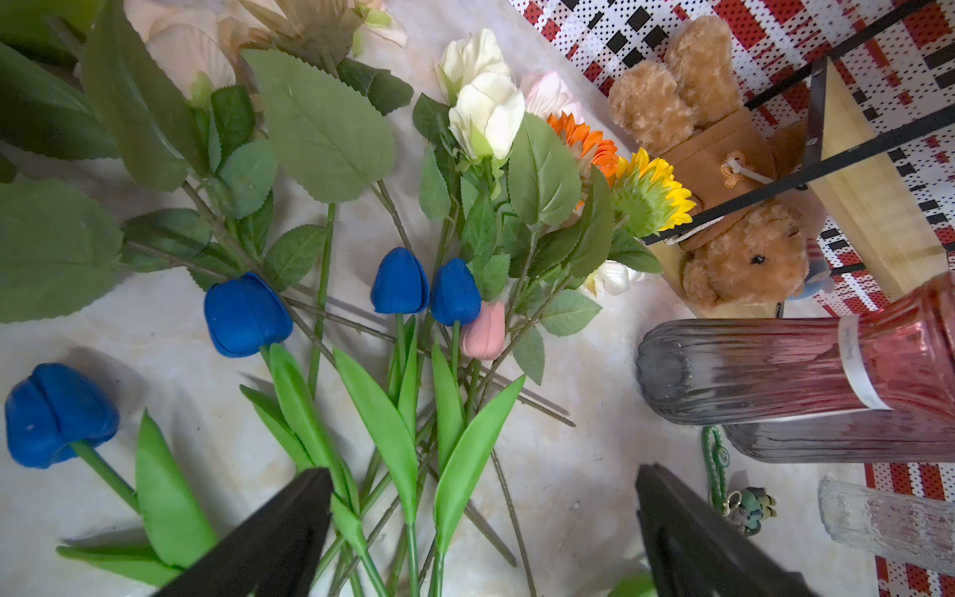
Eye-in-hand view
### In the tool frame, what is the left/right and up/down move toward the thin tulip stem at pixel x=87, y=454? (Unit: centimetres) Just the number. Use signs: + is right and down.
[-19.3, 5.1]

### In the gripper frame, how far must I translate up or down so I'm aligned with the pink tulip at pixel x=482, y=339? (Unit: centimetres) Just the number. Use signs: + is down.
4.7

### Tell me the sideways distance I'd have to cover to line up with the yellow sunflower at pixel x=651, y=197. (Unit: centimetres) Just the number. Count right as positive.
15.6

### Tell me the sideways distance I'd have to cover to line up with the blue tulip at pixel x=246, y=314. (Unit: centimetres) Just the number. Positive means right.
-12.4

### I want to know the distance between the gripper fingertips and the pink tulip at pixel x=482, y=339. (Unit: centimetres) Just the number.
14.6

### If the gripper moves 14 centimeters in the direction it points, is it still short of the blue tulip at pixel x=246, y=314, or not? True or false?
False.

